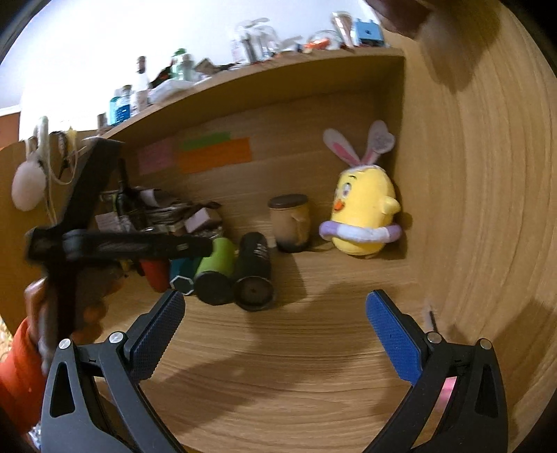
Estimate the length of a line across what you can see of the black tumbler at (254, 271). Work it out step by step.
Real size ≈ 5.8 cm
Endpoints: (233, 274), (270, 269)
Size in the image = √((270 − 233)² + (274 − 269)²) = 37 px
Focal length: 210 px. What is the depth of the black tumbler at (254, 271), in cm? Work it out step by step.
Distance = focal length × real size / size in the image = 210 × 5.8 / 37 = 32.9 cm
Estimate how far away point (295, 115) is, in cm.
45.1
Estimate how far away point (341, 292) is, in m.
0.32
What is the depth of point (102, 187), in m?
0.12
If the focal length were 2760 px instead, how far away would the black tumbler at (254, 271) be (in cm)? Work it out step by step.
Distance = focal length × real size / size in the image = 2760 × 5.8 / 37 = 432.6 cm
